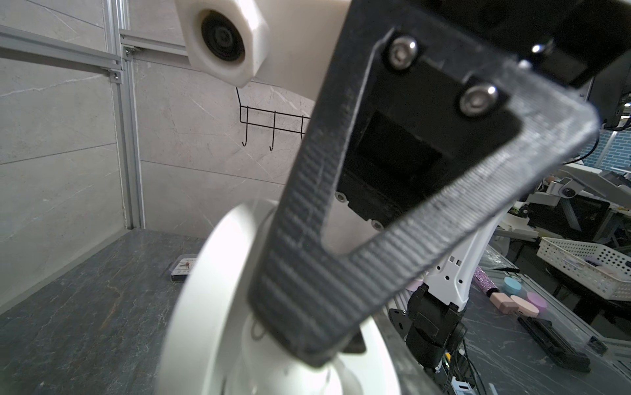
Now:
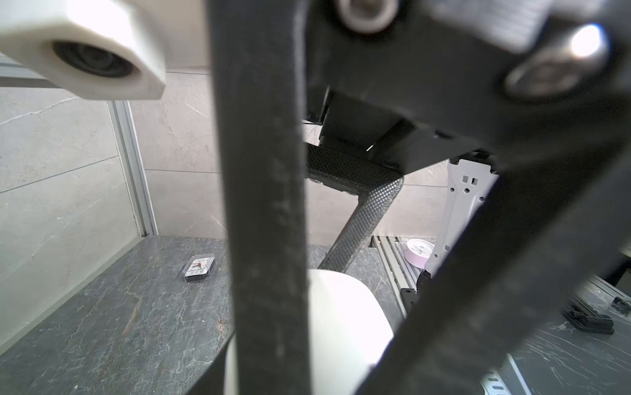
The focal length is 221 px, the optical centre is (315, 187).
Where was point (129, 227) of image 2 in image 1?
[116, 218]
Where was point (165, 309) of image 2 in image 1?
[147, 308]
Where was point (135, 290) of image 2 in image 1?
[117, 284]
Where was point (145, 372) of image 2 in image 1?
[119, 373]
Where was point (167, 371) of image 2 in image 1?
[144, 375]
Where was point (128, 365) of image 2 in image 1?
[102, 365]
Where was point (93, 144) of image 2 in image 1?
[92, 128]
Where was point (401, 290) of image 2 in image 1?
[390, 311]
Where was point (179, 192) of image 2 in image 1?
[173, 188]
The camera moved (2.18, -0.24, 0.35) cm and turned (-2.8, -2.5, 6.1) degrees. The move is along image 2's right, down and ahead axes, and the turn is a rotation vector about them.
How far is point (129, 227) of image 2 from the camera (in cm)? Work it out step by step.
Same point in image 1: (116, 218)
Lens distortion: small
With the camera's turn undone = (116, 218) rotated by (2.8, 2.5, -6.1) degrees = (138, 226)
Shift in x = 138 - 129 = 9 px, too small to triangulate
Depth: about 66.1 cm
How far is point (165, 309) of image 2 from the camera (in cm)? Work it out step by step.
Same point in image 1: (147, 308)
Lens distortion: small, but non-square pixels can throw off triangulation
Depth: about 45.3 cm
